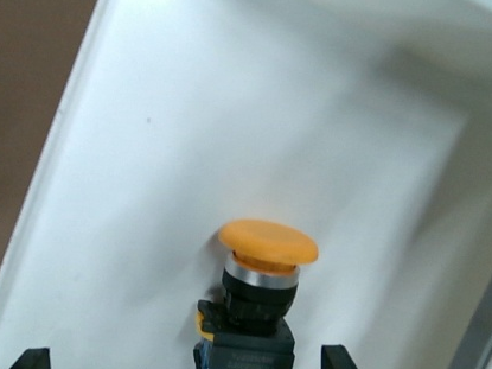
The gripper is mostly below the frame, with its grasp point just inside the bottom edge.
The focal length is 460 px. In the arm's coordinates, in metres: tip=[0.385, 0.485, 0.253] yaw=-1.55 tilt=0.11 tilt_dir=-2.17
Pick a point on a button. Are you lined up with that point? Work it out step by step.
Button: at (251, 329)
Where the gripper would land: (183, 306)
Offset right in the image ~ 0.026 m
Offset up in the image ~ 0.000 m
Image right, in the arm's axes = (cos(yaw), sin(yaw)) = (cos(-1.55), sin(-1.55)) = (0.021, -1.000)
Image up, in the arm's axes = (-sin(yaw), cos(yaw)) = (1.000, 0.021)
Move = offset right * image right + offset up * image up = 0.026 * (0.021, -1.000) + 0.000 * (1.000, 0.021) = (0.001, -0.026) m
Goal = tip + move = (0.385, 0.485) + (0.001, -0.026) = (0.386, 0.459) m
Distance to move = sqrt(0.001**2 + (-0.026)**2) = 0.026 m
Lined up (within 0.02 m)? 0.026 >= 0.02, so no
